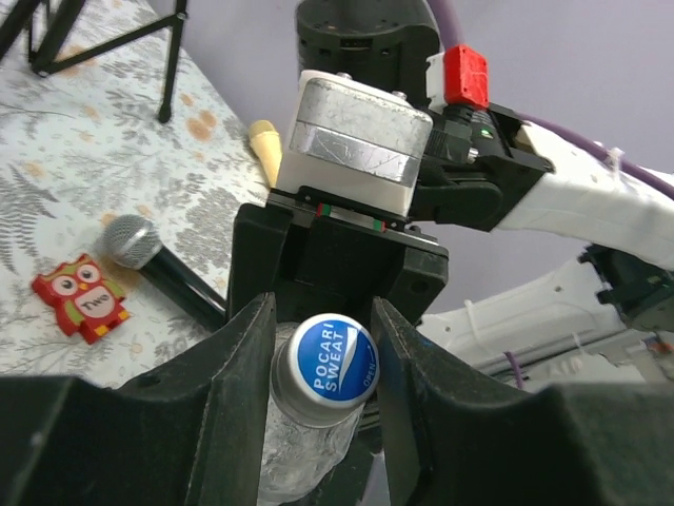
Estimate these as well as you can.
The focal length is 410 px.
closest to lens, point (275, 352) or point (479, 286)	point (275, 352)
distance from camera to point (394, 215) (centimetres)	18.2
point (333, 227) depth from viewpoint (centimetres)	17.4
depth margin point (30, 131) over point (22, 290) (centimetres)	6.9
point (197, 117) range from camera (centimetres)	61.1
line length point (22, 290) to point (275, 352) (centimetres)	30.4
